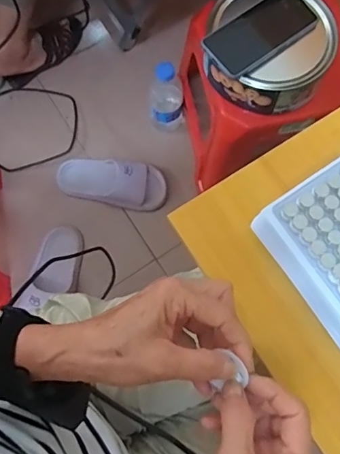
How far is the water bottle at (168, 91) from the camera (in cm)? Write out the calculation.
Opposite edges: (165, 61), (167, 130)
Physical span ≈ 13.4 cm
Apparent span = √((167 - 165)² + (130 - 61)²) = 69 px
Focal length ≈ 450 px
Depth = focal length × physical span / apparent span = 450 × 13.4 / 69 = 87.4 cm
